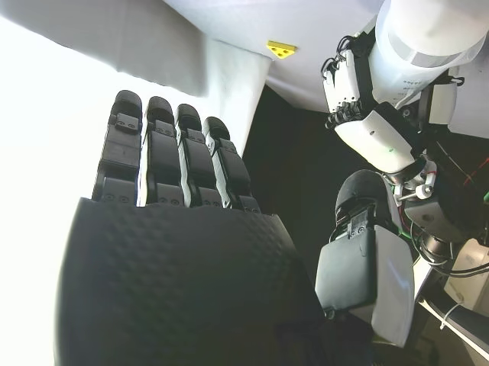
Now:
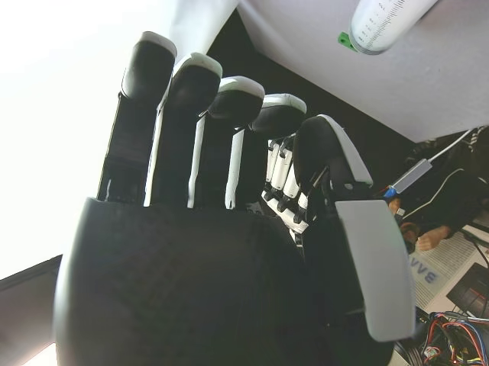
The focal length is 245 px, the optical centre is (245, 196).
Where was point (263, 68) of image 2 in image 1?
[305, 120]
